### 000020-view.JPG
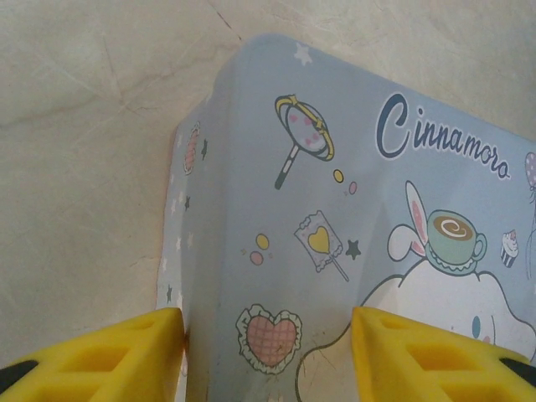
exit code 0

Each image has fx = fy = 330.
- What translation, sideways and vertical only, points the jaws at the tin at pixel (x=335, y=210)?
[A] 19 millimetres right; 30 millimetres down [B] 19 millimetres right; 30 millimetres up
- B
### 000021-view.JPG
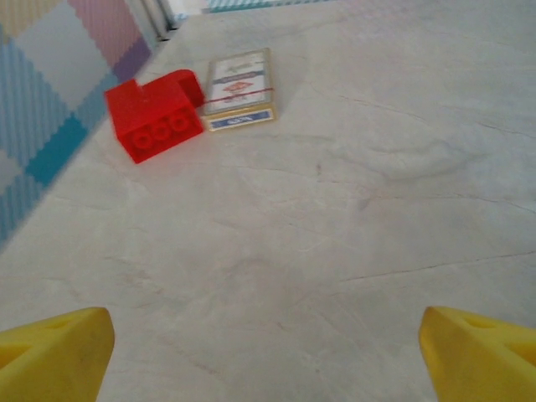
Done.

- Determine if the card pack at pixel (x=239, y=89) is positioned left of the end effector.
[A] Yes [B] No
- A
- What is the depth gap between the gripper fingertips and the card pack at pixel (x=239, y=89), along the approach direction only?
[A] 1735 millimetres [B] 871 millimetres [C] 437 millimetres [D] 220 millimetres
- D
